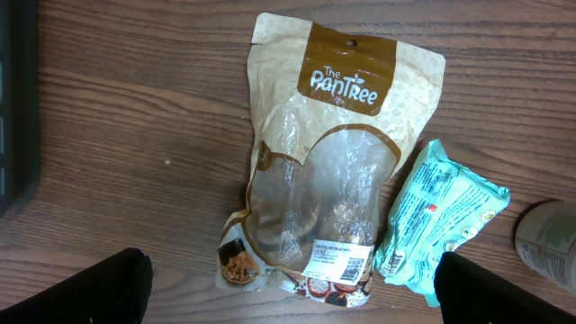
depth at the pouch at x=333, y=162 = 22.6 cm
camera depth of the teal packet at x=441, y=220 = 23.1 cm
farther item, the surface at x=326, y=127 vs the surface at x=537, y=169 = the surface at x=537, y=169
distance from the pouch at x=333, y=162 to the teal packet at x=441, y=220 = 9.8 cm
